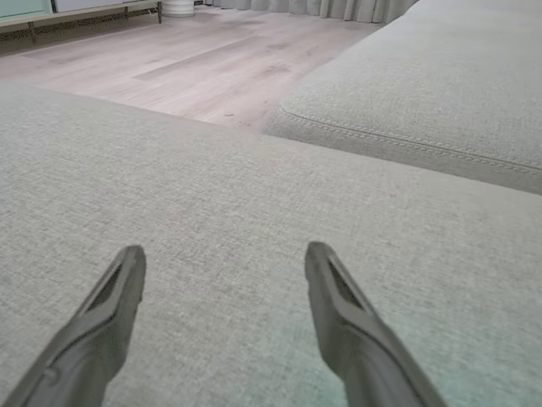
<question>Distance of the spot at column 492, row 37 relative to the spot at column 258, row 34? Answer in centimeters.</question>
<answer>214.6 cm.</answer>
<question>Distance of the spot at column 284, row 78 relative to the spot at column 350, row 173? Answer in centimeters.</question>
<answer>165.1 cm.</answer>
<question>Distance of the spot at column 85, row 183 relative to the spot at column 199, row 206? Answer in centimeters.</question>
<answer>6.1 cm.</answer>
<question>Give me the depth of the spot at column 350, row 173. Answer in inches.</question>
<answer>9.4 in.</answer>
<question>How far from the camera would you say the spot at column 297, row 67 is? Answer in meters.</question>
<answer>1.987 m.</answer>
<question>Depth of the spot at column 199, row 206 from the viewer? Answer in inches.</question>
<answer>7.1 in.</answer>
